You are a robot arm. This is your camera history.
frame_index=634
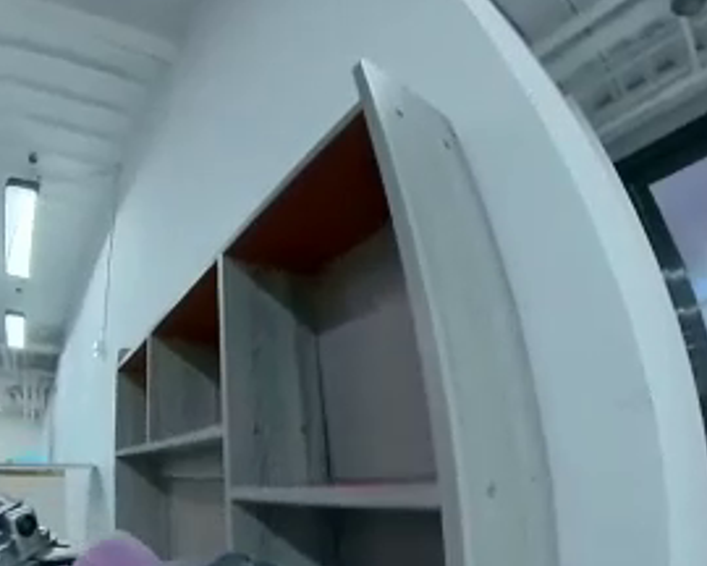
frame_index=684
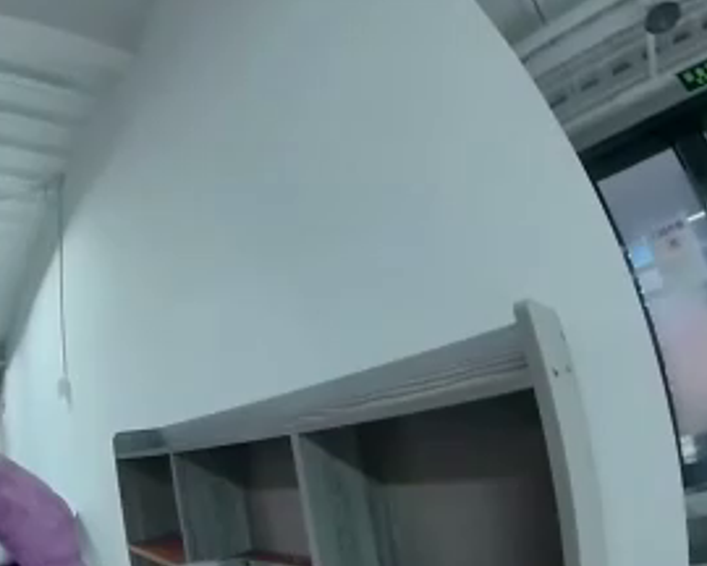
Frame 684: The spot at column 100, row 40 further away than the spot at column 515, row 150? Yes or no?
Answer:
Yes.
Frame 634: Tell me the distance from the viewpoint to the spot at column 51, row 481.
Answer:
1.23 m.
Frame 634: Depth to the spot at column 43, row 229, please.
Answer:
2.60 m.
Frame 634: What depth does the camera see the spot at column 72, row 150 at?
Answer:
2.12 m.
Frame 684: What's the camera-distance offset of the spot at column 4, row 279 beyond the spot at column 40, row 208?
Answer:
0.46 m.
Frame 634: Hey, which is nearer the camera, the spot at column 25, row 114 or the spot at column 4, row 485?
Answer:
The spot at column 4, row 485.
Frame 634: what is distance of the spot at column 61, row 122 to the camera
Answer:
1.92 m.
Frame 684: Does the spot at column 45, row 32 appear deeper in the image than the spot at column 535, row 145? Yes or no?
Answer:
Yes.
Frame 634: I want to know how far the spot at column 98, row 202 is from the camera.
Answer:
2.58 m.
